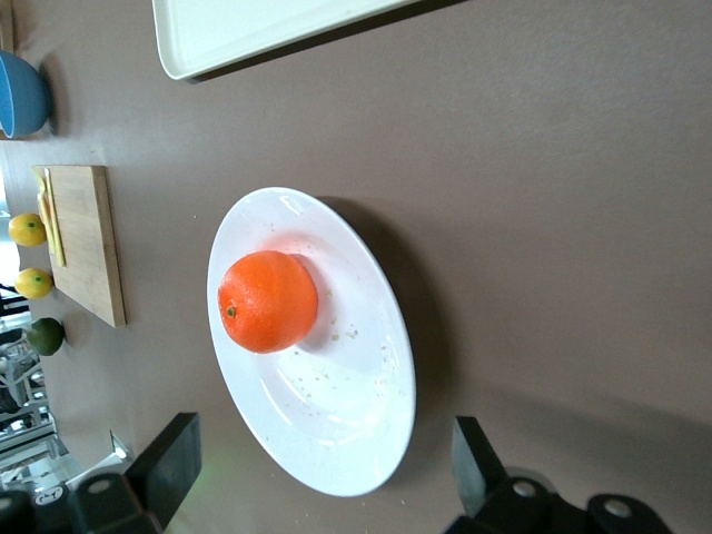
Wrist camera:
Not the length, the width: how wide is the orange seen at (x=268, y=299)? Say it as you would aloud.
Three inches
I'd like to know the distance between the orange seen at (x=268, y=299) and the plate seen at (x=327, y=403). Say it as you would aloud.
Four inches
